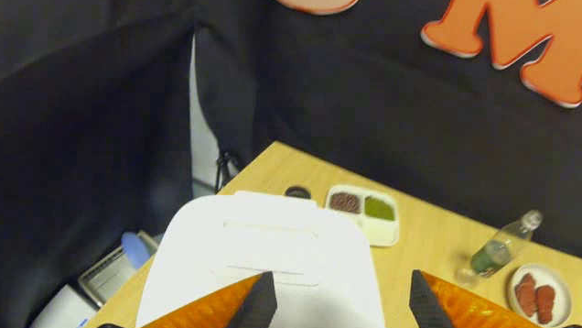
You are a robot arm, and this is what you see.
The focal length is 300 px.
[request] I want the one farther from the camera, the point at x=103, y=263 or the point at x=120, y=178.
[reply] The point at x=103, y=263.
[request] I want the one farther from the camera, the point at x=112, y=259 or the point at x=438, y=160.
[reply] The point at x=112, y=259.
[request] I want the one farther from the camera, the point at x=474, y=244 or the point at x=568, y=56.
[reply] The point at x=474, y=244.
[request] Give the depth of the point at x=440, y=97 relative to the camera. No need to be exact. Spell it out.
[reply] Fifty-three centimetres.
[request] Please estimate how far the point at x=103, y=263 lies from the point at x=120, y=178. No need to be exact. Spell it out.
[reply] Fifty-five centimetres.
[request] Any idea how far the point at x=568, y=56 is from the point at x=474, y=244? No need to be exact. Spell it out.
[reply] Fifty-one centimetres.
